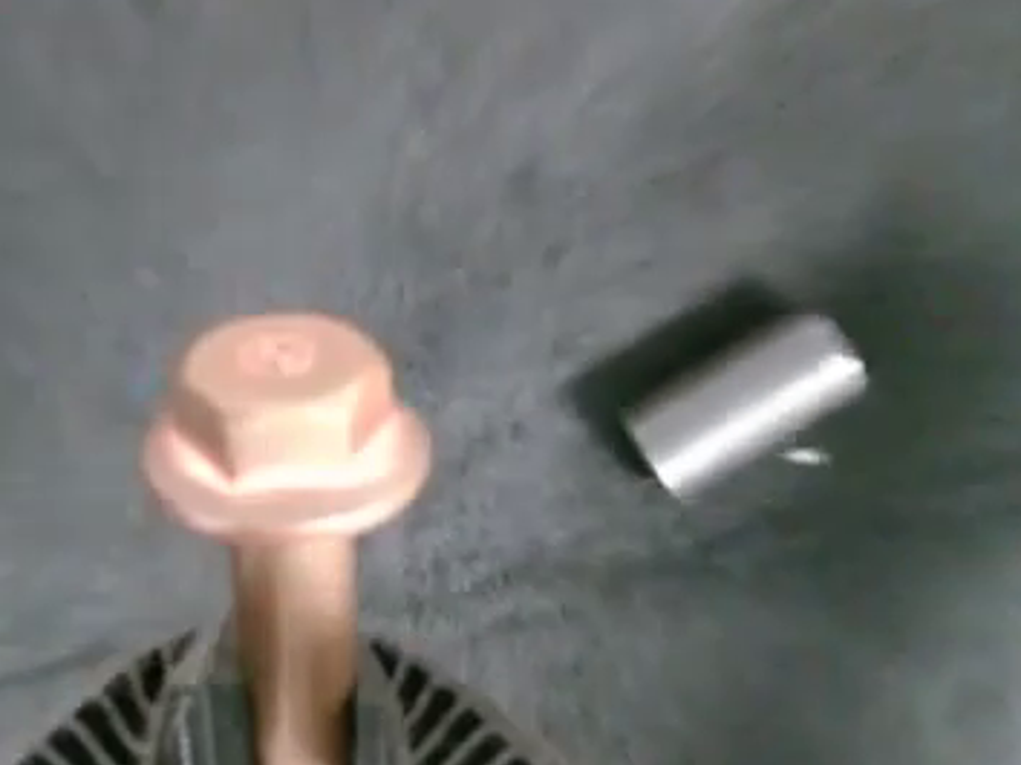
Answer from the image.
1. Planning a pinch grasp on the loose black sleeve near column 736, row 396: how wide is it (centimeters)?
1.6 centimeters.
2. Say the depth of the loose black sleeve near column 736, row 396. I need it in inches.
7.8 inches.
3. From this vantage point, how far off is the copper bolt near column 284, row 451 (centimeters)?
10.4 centimeters.
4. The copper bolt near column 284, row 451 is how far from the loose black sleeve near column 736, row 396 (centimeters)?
11.4 centimeters.
